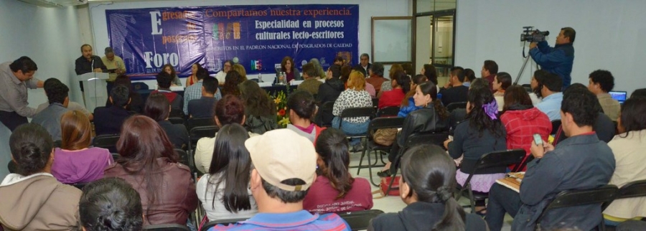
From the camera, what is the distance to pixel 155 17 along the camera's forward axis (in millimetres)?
8953

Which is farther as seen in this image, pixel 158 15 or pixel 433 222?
pixel 158 15

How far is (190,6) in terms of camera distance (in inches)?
356

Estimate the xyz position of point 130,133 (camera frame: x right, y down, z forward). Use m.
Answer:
(-0.94, 0.09, 2.21)

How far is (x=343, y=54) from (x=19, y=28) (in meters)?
5.91

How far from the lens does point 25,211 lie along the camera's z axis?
186 centimetres

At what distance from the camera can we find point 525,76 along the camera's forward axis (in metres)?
7.54

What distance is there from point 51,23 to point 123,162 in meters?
6.22

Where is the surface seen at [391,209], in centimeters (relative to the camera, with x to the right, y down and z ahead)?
(57, 78, 375)

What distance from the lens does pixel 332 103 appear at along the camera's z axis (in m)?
5.34

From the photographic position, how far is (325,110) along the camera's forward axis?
5.32m

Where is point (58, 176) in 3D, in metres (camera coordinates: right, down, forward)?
(-1.47, 0.34, 2.54)

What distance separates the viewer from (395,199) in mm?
4008

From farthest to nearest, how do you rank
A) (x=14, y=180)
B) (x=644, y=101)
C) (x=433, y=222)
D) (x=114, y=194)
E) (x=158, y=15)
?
(x=158, y=15) > (x=644, y=101) > (x=14, y=180) > (x=433, y=222) > (x=114, y=194)

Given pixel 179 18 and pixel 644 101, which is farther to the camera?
pixel 179 18

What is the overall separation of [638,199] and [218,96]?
14.4 ft

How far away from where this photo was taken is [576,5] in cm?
680

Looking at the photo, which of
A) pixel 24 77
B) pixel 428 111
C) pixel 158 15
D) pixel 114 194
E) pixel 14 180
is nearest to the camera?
pixel 114 194

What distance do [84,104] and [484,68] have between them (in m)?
6.44

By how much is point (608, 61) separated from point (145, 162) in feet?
22.1

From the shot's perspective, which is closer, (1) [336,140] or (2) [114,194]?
(2) [114,194]

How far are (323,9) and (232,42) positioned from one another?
2015 mm

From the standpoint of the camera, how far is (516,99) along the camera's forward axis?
326cm
